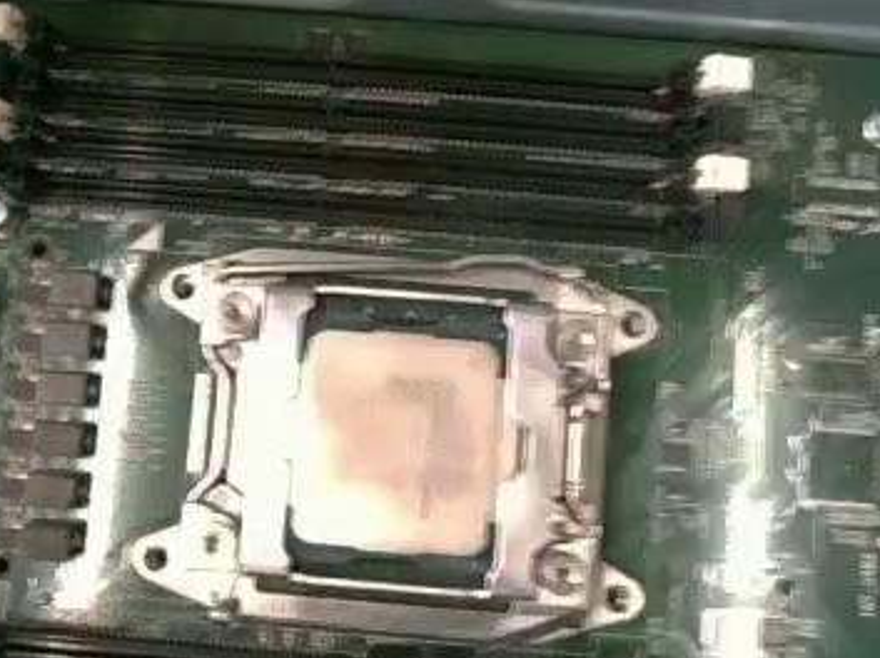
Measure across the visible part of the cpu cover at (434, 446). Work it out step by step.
Physical size ≈ 8.4 cm
Edge pixels: (189, 433), (605, 456)
Size in pixels = sqrt((605 - 189)^2 + (456 - 433)^2) = 417 px
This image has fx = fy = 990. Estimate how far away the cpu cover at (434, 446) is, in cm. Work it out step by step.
Distance from the camera = focal length * physical size / size in pixels = 990 * 8.4 / 417 = 19.9 cm
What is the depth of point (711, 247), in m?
0.21
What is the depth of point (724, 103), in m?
0.20
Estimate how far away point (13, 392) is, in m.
0.20
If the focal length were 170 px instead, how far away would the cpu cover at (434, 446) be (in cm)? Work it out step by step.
Distance from the camera = focal length * physical size / size in pixels = 170 * 8.4 / 417 = 3.4 cm
